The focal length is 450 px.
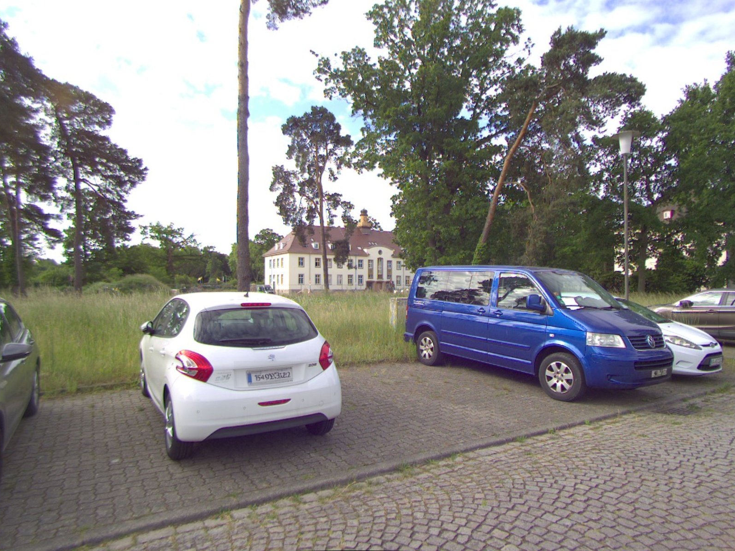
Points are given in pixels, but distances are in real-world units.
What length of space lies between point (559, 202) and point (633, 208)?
9.05m

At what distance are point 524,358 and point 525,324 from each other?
53 cm

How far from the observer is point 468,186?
44.5 m

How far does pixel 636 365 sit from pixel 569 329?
1.01 meters

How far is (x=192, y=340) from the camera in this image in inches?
164

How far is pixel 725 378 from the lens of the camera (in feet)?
26.7

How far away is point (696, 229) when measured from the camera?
42.0 m

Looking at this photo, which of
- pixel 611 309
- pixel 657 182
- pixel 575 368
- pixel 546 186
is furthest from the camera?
pixel 657 182

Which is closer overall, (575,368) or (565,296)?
(575,368)

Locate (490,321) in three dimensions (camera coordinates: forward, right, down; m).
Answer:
(7.62, 2.06, 0.75)

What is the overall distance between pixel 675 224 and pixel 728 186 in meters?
14.9

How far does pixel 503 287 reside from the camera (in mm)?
8054

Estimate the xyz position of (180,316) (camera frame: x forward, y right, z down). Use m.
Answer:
(4.40, -1.83, 0.38)

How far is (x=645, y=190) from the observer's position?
42501 mm

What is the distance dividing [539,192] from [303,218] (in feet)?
89.6

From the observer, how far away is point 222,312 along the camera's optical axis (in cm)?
450

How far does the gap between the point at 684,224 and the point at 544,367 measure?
39425 mm

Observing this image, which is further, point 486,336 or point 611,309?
point 486,336

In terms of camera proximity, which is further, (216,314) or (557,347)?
(557,347)

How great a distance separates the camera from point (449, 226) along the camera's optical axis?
3784 cm

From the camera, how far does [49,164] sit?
37409mm

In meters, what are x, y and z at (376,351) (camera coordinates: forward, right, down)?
(9.64, 0.20, 1.55)

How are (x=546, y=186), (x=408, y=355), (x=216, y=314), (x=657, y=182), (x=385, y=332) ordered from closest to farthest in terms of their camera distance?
(x=216, y=314)
(x=408, y=355)
(x=385, y=332)
(x=546, y=186)
(x=657, y=182)
